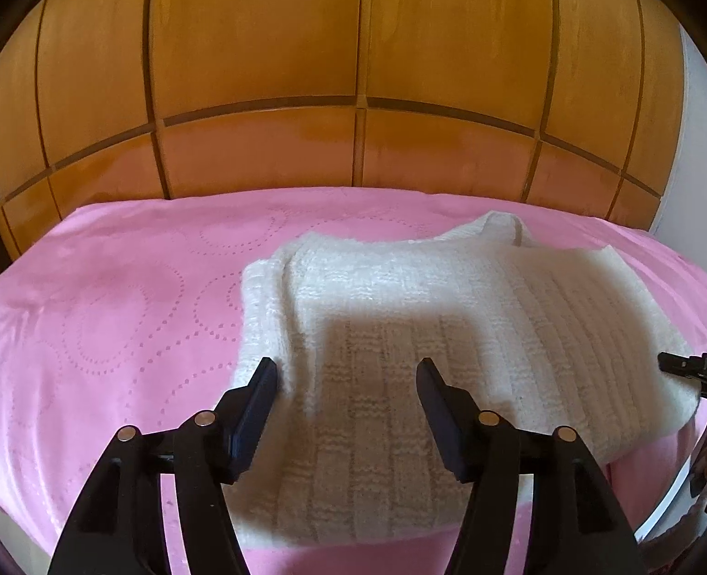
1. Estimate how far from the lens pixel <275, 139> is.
17.8in
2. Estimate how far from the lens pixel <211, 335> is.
8.6in
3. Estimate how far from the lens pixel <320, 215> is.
15.6in
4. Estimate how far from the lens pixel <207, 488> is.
2.0in
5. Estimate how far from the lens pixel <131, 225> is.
14.7in
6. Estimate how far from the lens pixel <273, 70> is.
14.4in
